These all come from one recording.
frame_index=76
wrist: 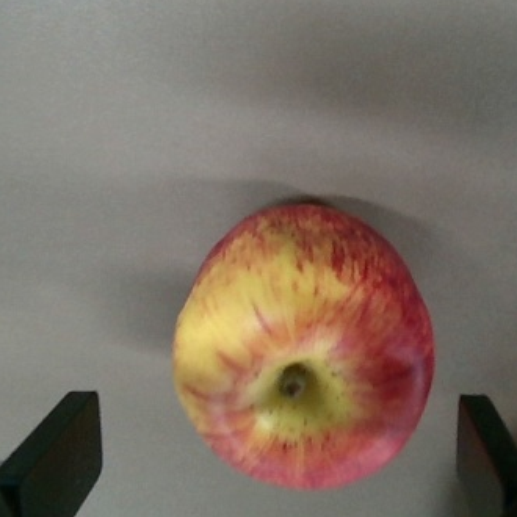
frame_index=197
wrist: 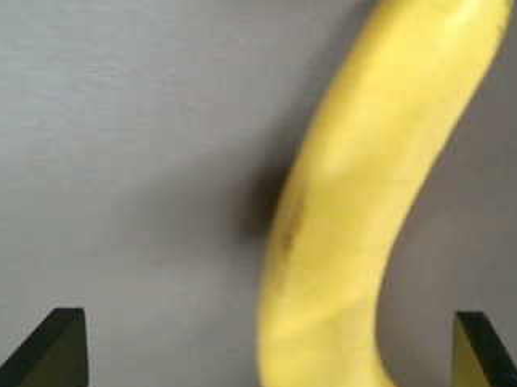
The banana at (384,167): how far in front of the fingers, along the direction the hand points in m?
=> 0.015 metres
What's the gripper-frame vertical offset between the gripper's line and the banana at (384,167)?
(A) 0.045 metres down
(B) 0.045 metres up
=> (B) 0.045 metres up
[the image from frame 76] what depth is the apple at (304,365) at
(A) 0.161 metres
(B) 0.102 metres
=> (A) 0.161 metres
